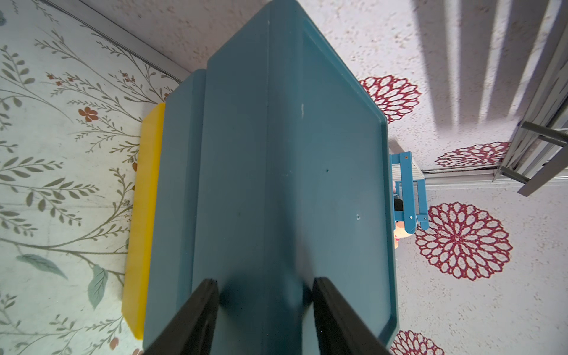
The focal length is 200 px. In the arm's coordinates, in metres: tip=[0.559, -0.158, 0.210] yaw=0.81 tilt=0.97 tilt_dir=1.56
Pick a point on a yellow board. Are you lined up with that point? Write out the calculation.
Yellow board: pixel (135, 295)
Spot straight below the gripper: (270, 287)
Offset right in the image ≈ -0.019 m
Offset up in the image ≈ -0.038 m
Image right, in the arm's axes = (cos(yaw), sin(yaw)) = (cos(0.81), sin(0.81)) = (0.689, 0.724)
Image up, in the arm's axes = (-sin(yaw), cos(yaw)) = (-0.724, 0.689)
Move = offset right · image right + offset up · image up = -0.019 · (0.689, 0.724) + (-0.038) · (-0.724, 0.689) = (0.014, -0.040) m
New position = tip + move = (0.559, -0.158) + (0.014, -0.040) = (0.573, -0.198) m
Distance to move = √(0.014² + (-0.040)²) = 0.042 m
Lined up (within 0.02 m)? 0.042 ≥ 0.02, so no
